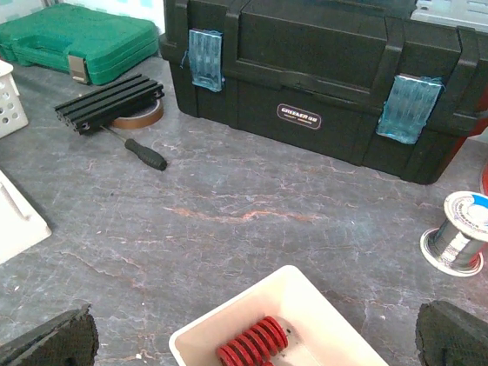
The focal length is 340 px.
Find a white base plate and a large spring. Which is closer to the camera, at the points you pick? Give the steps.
White base plate: at (5, 226), depth: about 34.6 cm
Large spring: at (243, 354), depth: about 25.0 cm
Depths: 25.0 < 34.6
Answer: large spring
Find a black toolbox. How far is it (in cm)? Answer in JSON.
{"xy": [317, 64], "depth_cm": 37.9}
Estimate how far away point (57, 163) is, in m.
0.44
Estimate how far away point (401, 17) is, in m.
0.35
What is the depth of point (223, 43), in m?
0.41
